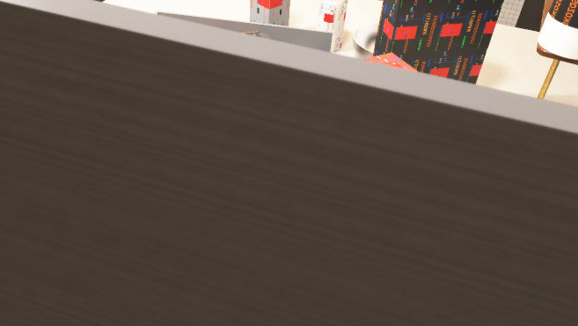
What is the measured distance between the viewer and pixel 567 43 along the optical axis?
2.127 ft

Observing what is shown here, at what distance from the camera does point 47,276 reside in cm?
38.9

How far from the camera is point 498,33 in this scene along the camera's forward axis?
1.352 meters

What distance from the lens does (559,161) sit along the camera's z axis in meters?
0.200

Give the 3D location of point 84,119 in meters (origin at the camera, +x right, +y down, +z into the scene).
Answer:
(-0.107, -0.023, 0.272)

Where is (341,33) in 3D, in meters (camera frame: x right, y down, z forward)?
(0.123, -0.300, 1.186)

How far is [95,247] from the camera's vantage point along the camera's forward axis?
34.4cm

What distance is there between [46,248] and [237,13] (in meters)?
1.063

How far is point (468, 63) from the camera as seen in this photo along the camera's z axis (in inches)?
38.82

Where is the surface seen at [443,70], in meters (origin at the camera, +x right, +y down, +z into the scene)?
(0.297, -0.178, 0.979)

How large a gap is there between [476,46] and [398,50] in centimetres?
16.2

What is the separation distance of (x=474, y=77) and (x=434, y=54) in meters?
0.124

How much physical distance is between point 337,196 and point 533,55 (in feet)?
3.968

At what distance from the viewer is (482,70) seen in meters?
1.187

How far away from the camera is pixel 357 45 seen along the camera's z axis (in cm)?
110.1

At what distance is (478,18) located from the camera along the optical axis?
922mm
